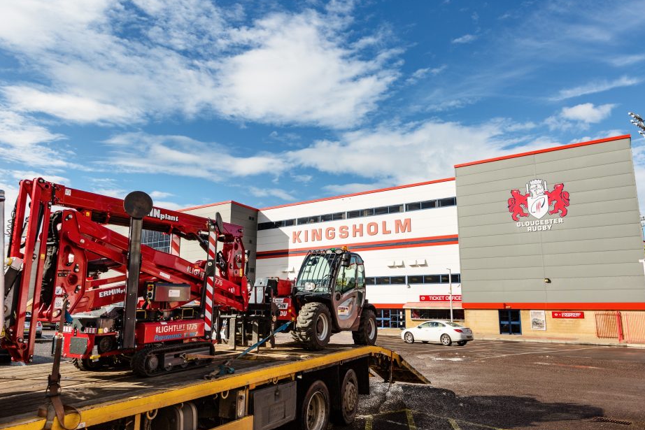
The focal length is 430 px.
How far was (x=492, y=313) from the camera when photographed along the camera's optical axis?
1318 inches

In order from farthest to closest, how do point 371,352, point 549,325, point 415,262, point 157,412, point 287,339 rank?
point 415,262
point 549,325
point 287,339
point 371,352
point 157,412

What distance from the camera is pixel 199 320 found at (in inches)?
267

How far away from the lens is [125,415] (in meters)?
3.78

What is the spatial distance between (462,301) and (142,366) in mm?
32944

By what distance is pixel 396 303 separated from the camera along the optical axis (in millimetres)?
38685

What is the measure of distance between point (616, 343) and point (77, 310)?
3031cm

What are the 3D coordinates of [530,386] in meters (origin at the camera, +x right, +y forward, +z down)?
(5.83, 12.03, 4.82)

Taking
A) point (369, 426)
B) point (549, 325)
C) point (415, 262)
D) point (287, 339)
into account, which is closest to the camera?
point (369, 426)

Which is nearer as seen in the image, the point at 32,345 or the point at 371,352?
the point at 32,345

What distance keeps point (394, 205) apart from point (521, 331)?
49.3 feet

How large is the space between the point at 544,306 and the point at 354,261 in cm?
2677

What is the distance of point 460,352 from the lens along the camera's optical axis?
20.4 meters

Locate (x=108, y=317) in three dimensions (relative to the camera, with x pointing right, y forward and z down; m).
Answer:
(-2.89, 5.66, 1.39)

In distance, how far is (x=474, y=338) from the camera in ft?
100

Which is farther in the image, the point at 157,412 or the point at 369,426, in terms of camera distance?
the point at 369,426

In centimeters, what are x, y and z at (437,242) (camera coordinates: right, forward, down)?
(1001, 3745, 240)

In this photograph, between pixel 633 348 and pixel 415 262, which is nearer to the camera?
pixel 633 348

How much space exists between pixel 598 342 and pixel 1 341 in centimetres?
3104

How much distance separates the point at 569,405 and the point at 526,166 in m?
27.7

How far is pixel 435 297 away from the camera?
120 ft

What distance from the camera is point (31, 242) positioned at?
5.01 m

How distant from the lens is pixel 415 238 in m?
38.5
